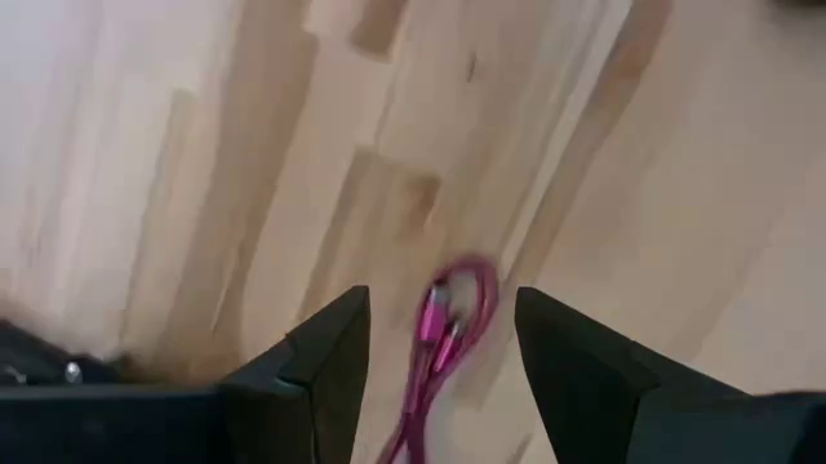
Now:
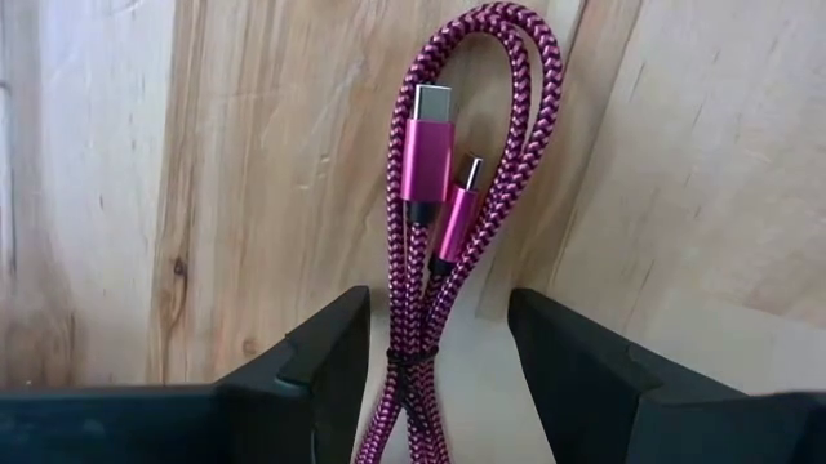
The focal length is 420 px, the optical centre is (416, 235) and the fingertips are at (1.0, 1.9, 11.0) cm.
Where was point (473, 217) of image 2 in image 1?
[455, 349]
